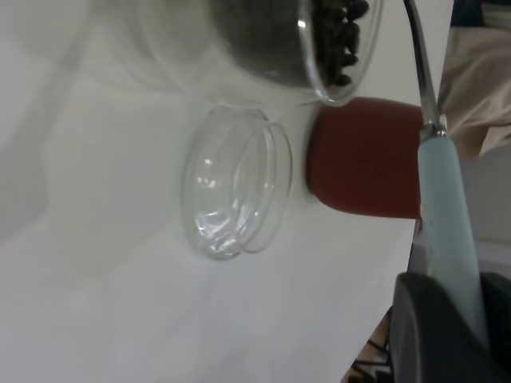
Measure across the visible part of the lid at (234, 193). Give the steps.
Physical size ≈ 9.0 cm
Endpoints: (227, 259), (245, 110)
Size in pixels = sqrt((245 - 227)^2 + (259 - 110)^2) = 150 px
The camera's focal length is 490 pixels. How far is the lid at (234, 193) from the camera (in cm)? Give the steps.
Depth = focal length * physical size / size in pixels = 490 * 9.0 / 150 = 29.4 cm
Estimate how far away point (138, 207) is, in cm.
21.7
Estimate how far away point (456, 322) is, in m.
0.086
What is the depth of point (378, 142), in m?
0.342
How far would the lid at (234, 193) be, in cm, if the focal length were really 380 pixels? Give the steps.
Depth = focal length * physical size / size in pixels = 380 * 9.0 / 150 = 22.8 cm
